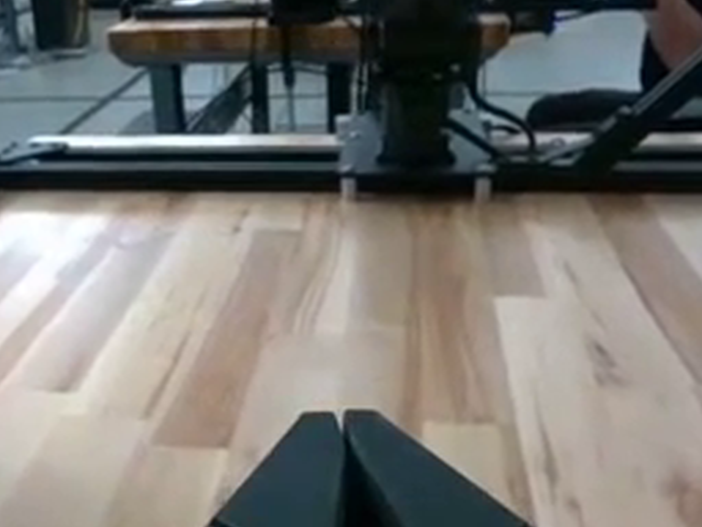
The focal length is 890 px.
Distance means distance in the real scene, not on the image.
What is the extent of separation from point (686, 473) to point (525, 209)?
0.343 metres

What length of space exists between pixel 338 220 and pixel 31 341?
0.865 ft

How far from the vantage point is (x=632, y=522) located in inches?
14.14

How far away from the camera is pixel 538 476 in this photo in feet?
1.267

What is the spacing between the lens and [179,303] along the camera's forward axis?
21.77 inches

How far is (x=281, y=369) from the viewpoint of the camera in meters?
0.474

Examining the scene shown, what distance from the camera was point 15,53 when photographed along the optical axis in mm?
5426

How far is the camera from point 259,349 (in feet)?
1.621

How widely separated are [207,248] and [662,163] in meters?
0.386

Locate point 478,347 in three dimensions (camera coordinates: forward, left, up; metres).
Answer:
(0.498, -0.069, -0.047)

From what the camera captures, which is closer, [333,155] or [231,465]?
[231,465]

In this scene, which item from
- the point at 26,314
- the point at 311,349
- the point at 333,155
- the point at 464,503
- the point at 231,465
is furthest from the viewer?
the point at 333,155

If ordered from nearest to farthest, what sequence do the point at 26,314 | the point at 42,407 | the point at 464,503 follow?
the point at 464,503 < the point at 42,407 < the point at 26,314

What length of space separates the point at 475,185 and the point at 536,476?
38.1cm

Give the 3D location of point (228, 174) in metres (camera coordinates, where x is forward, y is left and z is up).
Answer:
(0.764, 0.107, 0.076)

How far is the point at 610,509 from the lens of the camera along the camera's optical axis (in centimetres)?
36.7

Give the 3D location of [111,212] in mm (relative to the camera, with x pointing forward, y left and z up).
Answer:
(712, 196, 41)

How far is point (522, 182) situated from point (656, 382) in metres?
0.311

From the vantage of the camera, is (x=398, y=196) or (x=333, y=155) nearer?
(x=398, y=196)

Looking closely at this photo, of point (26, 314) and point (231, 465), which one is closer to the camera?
point (231, 465)

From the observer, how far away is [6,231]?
2.209 ft

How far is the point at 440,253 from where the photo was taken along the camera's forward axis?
0.624 m

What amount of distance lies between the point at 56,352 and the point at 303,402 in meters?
0.152
